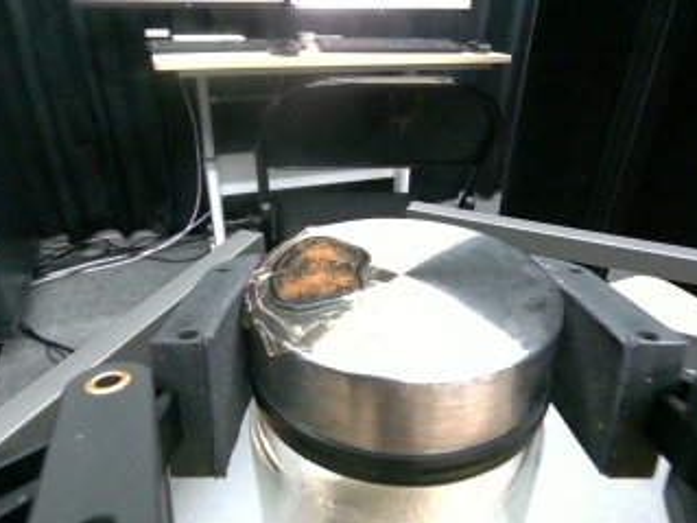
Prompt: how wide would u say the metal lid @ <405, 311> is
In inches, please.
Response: Around 1.9 in across.

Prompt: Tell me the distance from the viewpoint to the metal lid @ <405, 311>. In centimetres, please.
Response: The metal lid @ <405, 311> sits about 7.8 cm away.

